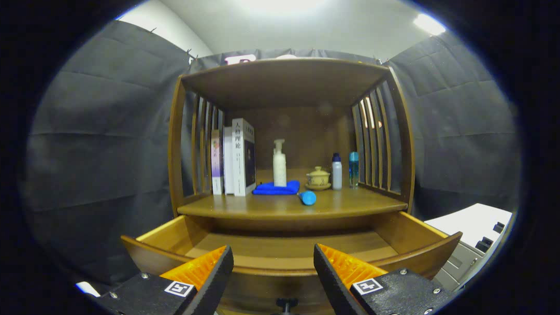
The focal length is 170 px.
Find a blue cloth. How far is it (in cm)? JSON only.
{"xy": [264, 189], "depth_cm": 52.3}
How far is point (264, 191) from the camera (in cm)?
51.4
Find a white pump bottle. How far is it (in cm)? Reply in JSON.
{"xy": [278, 157], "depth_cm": 55.2}
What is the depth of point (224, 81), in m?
0.39
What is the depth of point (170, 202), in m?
0.93
